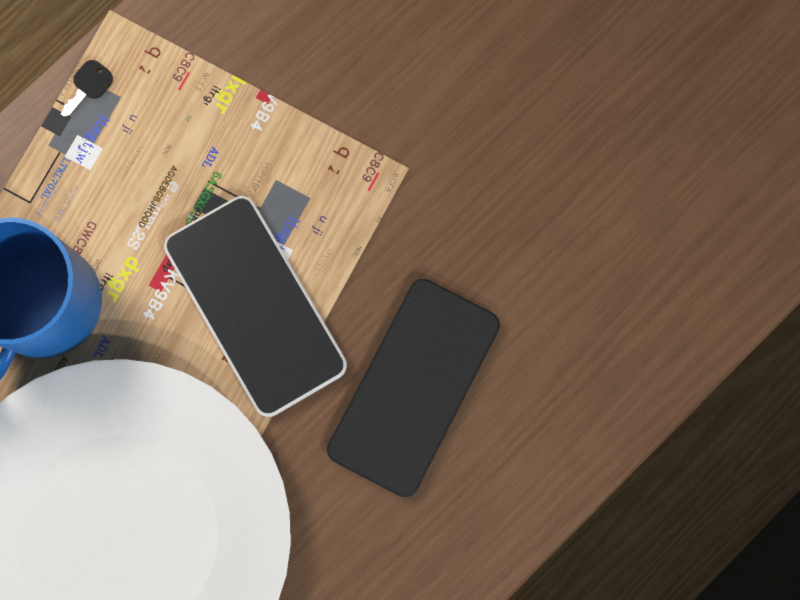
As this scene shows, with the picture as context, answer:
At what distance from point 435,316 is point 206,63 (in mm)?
255

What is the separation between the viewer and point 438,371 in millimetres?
1009

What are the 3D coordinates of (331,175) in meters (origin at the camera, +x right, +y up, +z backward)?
(-0.051, 0.092, -1.034)

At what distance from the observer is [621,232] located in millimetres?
1033

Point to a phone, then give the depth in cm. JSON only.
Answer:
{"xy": [413, 388], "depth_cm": 100.7}

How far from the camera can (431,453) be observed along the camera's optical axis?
1.001 meters

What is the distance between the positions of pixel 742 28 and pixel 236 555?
54.0 centimetres

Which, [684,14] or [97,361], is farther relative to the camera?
[684,14]

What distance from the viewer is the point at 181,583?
3.241ft

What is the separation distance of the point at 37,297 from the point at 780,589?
847 millimetres

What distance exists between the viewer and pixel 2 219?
927 millimetres

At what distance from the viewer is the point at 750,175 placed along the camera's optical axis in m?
1.040

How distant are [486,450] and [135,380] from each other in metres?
0.256

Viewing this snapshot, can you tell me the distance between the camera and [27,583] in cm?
98.6

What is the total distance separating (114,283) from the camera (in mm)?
1021

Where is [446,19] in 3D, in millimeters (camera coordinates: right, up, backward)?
(35, 211, -1054)
